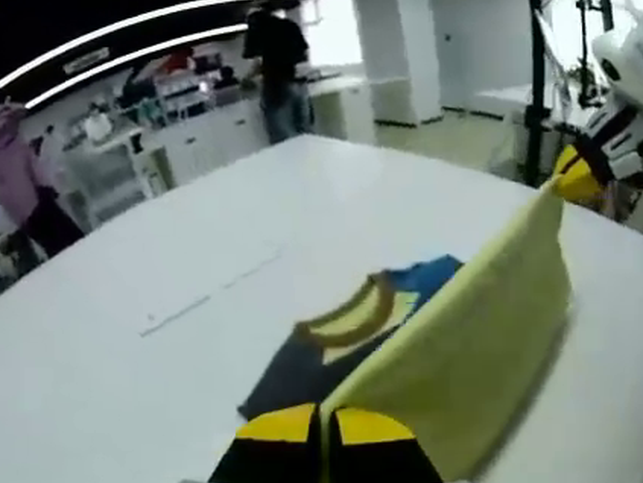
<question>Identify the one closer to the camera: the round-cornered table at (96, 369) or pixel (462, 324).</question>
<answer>Pretty sure it's pixel (462, 324).</answer>
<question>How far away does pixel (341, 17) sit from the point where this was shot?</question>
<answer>4368 millimeters from the camera.</answer>
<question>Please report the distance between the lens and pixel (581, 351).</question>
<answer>It's 255 millimeters away.</answer>
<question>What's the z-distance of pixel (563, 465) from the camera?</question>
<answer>Pixel (563, 465) sits about 166 millimeters away.</answer>
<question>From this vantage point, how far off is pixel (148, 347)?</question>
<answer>380 millimeters.</answer>
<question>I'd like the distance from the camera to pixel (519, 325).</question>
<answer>The depth is 188 millimeters.</answer>
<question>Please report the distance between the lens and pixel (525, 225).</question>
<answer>198 millimeters from the camera.</answer>
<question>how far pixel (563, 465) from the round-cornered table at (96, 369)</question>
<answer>It's about 566 millimeters.</answer>
